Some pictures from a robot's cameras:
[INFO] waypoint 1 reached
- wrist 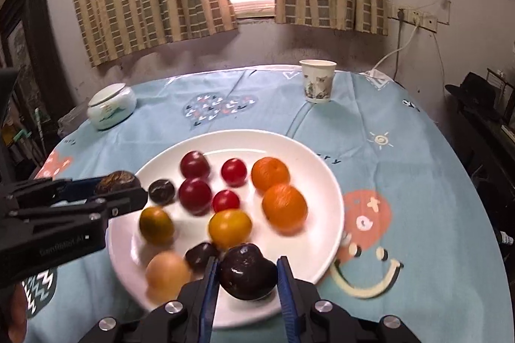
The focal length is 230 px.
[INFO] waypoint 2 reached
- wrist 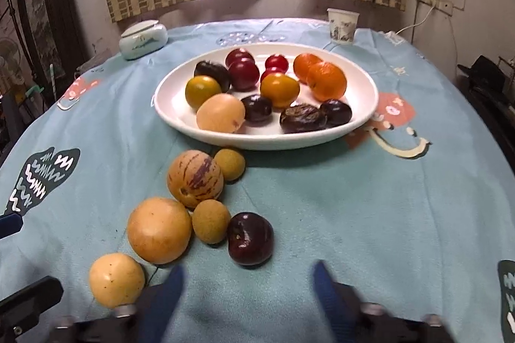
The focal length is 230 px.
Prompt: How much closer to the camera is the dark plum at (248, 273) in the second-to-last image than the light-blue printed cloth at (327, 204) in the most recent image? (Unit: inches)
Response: 2 inches

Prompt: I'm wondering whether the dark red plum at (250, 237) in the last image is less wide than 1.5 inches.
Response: yes

